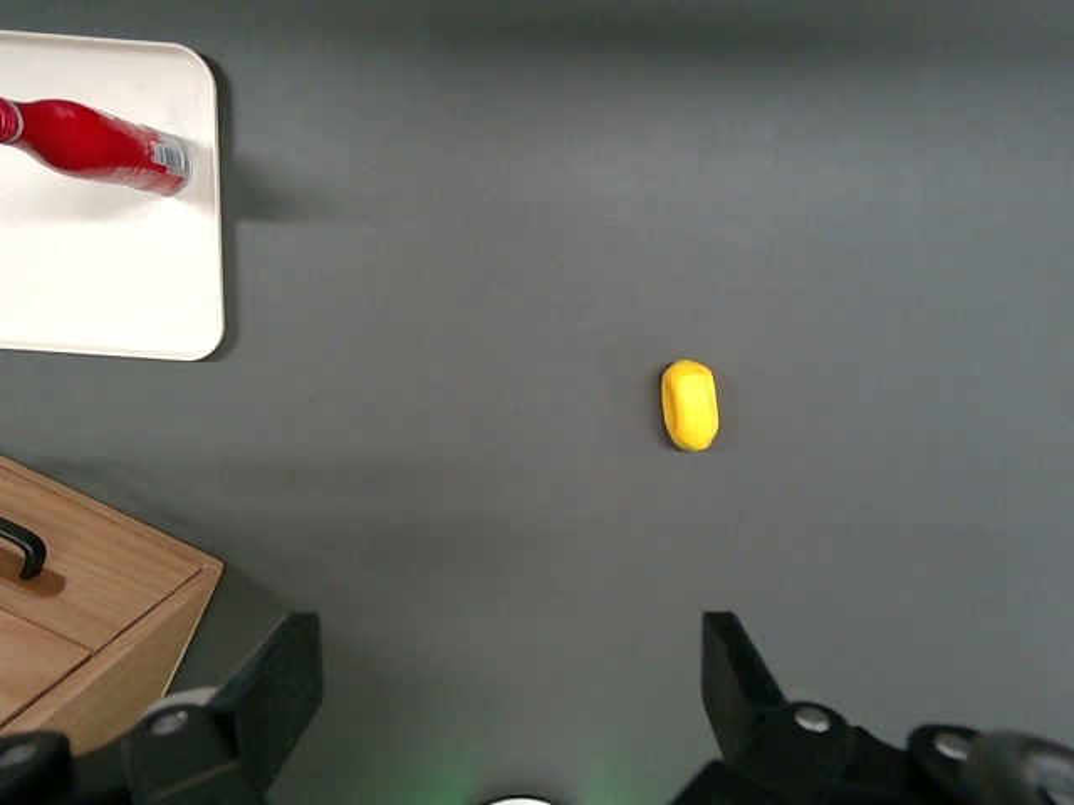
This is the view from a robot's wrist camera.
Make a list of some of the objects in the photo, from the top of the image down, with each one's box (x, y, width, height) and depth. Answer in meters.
- white tray: [0, 32, 223, 329]; 0.577 m
- red bottle: [0, 99, 193, 96]; 0.427 m
- yellow object: [661, 359, 59, 92]; 0.555 m
- wooden drawer box: [0, 458, 222, 293]; 0.479 m

